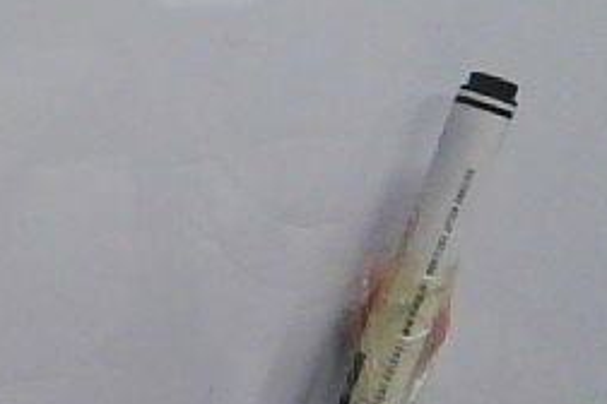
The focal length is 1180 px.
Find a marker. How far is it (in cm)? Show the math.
Location: (398, 345)
Endpoints: (372, 306), (431, 326)
Apparent span = √((431 − 372)² + (326 − 306)²) = 62 px
Physical span ≈ 1.7 cm
Depth = focal length × physical span / apparent span = 1180 × 1.7 / 62 = 32.4 cm
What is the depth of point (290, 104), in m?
0.308
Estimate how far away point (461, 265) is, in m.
0.339
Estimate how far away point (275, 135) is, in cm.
30.9
